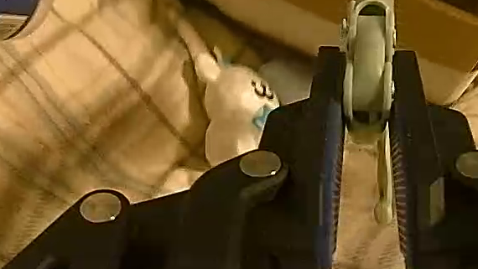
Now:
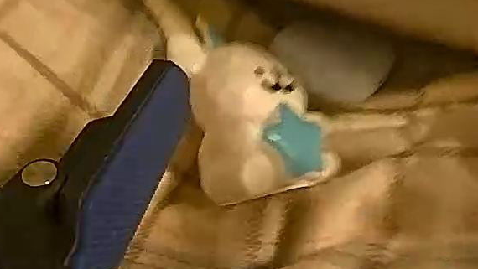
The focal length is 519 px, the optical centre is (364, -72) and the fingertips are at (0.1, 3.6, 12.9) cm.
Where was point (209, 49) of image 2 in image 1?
[221, 66]
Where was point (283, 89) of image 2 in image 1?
[266, 97]
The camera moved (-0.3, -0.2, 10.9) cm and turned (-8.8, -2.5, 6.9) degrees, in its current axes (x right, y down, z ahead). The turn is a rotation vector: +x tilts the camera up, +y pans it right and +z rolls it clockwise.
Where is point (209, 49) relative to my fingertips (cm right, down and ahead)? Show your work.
In image 1: (221, 66)
Lens distortion: significant, but it mostly cancels in the depth
Without the rotation = (221, 66) rotated by (8.8, 2.5, -6.9) degrees = (261, -3)
Parallax in x = 261 - 209 = 52 px
Pixels from centre = 261 - 364 = -103 px
Depth = (focal length × move right - pixels from centre × move ahead) / parallax = (519 × (-0.3) - (-103) × 10.9) / 52 = (-155.7 - (-1122.7)) / 52 = 967 / 52 = 18.6 cm
Right of the camera ≈ -5.9 cm
Down from the camera ≈ 4.5 cm
Offset = (right, down, depth) - fingertips = (-5.9, 4.5, 18.6) - (0.1, 3.6, 12.9) = (-6.0, 0.9, 5.7) cm
Would the fingertips close on that exact spot? no
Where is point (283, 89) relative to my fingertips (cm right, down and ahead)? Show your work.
In image 1: (266, 97)
Lens distortion: too large to triangulate
Estimated depth ≈ 18.1 cm
Right of the camera ≈ -3.0 cm
Down from the camera ≈ 5.9 cm
Offset = (right, down, depth) - fingertips = (-3.0, 5.9, 18.1) - (0.1, 3.6, 12.9) = (-3.1, 2.3, 5.2) cm
Would the fingertips close on that exact spot? no
